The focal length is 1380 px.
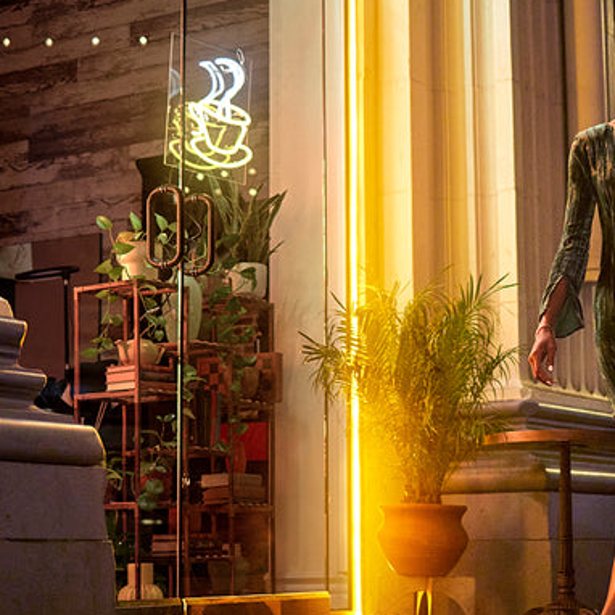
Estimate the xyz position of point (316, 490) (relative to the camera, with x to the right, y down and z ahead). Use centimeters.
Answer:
(4, 84, 635)

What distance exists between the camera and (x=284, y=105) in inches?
261

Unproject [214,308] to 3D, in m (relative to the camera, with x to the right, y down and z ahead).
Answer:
(-0.43, 0.00, 6.42)

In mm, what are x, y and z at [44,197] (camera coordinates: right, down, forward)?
(-2124, -892, 11298)

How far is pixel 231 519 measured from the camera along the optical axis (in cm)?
624

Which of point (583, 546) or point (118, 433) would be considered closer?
point (583, 546)

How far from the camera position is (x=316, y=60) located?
6.62 meters

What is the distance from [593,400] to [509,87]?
162 centimetres

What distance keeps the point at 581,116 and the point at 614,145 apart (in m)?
3.39

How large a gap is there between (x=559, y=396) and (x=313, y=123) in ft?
5.73

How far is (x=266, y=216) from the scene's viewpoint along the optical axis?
6.56m

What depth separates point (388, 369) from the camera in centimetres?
556

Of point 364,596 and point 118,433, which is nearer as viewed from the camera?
point 364,596

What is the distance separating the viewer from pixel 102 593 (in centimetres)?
363

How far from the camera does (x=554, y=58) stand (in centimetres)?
692

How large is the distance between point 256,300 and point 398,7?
157 centimetres

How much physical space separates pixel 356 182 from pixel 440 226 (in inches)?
17.7

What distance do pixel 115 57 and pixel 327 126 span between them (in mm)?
4733

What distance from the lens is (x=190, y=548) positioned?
6.11m

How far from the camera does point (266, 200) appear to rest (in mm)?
6548

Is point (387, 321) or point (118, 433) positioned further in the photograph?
point (118, 433)
